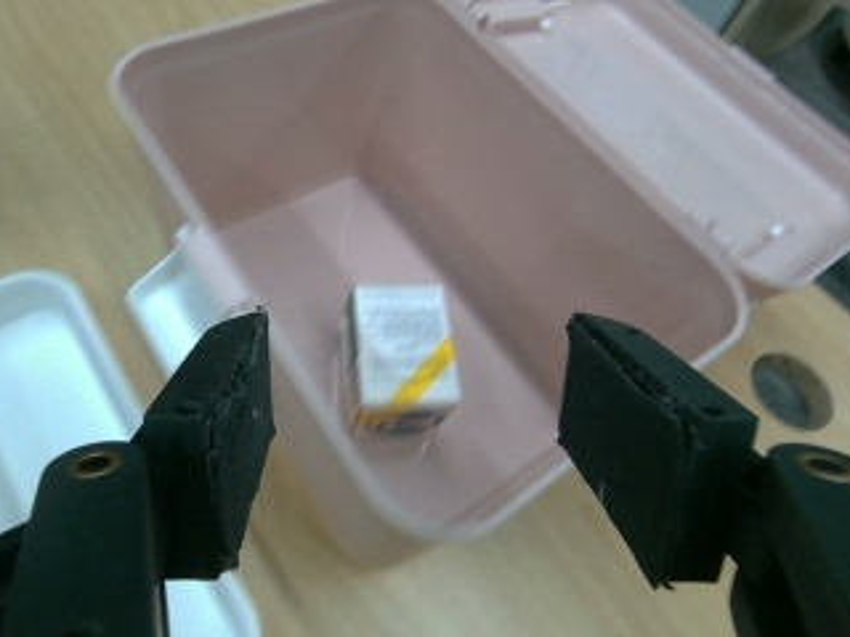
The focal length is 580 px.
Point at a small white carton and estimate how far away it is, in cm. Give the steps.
Pixel: (399, 362)
Opposite edges: (401, 285), (401, 433)
Size in the image = 433 - 285 = 148 px
Physical size ~ 7.1 cm
Distance from the camera = focal length * physical size / size in the image = 580 * 7.1 / 148 = 27.8 cm
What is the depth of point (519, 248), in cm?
29.7
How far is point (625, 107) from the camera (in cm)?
31.6
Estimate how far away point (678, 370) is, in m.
0.08
